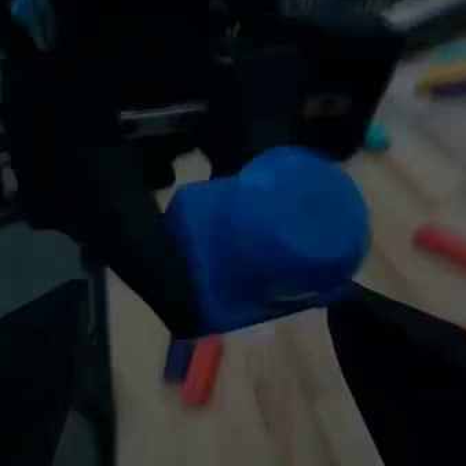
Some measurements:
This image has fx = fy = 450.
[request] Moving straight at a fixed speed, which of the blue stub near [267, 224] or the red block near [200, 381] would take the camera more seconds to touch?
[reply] the red block
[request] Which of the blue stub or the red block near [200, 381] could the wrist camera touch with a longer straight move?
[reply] the red block
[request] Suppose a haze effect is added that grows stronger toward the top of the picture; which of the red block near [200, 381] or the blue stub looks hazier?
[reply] the blue stub
